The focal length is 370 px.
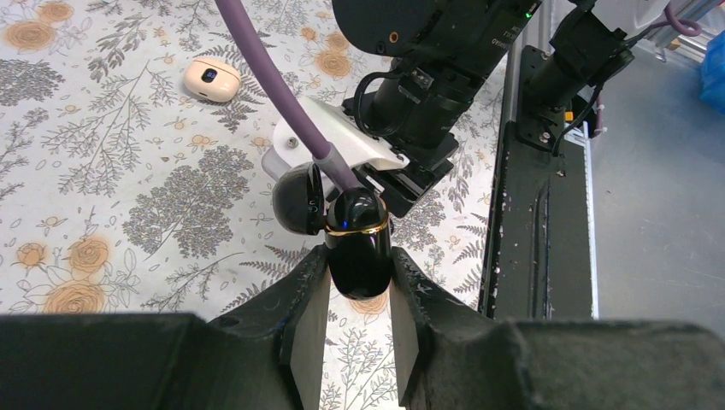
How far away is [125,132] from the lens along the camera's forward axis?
1.157 feet

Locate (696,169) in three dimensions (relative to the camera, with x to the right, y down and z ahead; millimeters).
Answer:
(521, -62, 570)

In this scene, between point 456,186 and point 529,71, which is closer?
point 456,186

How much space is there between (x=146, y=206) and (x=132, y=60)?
17.5cm

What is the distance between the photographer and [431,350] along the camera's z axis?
0.196 ft

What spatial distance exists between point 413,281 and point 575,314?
0.38 metres

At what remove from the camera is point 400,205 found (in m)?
0.23

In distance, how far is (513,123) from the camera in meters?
0.50

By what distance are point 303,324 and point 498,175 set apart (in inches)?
16.68

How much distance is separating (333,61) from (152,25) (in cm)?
20.9

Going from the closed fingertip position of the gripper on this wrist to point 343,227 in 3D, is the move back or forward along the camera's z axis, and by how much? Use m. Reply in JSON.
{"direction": "back", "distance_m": 0.029}

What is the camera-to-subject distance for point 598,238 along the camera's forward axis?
1.489 feet

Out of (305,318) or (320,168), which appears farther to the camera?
(320,168)

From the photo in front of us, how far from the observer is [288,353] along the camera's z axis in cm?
6.8

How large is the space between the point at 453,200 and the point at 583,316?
0.19 m

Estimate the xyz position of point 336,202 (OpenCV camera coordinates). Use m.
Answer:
(-0.010, -0.002, 0.126)

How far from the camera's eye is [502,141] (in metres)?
0.49

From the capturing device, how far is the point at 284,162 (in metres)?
0.19

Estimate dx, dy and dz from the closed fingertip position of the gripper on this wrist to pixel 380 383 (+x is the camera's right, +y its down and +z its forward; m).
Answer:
(0.017, 0.133, 0.169)

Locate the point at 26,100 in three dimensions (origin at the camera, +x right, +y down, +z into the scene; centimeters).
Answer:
(-31.6, -10.2, 34.0)

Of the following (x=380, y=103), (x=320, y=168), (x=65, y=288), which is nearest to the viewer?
(x=320, y=168)

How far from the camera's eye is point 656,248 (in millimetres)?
473

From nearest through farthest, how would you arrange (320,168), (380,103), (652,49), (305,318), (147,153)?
(305,318) → (320,168) → (380,103) → (147,153) → (652,49)

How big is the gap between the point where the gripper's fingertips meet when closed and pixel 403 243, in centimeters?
23.7

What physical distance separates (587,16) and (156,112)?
48.3cm

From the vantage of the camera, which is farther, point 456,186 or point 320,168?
point 456,186

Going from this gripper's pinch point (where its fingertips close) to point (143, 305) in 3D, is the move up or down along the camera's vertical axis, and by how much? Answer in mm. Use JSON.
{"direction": "down", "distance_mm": 59}
